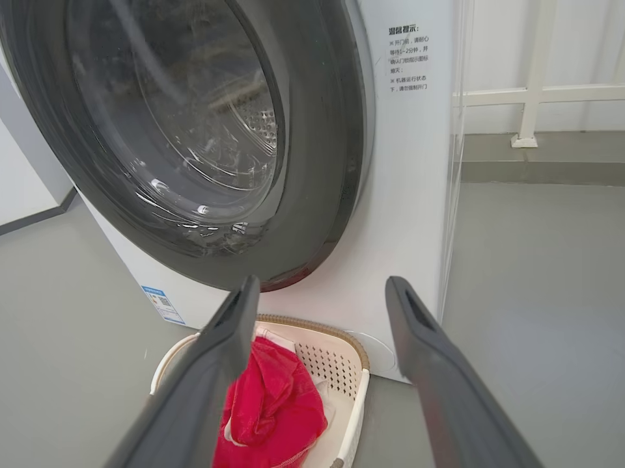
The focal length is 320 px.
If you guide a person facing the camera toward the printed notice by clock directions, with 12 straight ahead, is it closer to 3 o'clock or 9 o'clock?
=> 9 o'clock.
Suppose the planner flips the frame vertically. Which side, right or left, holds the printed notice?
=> Right.
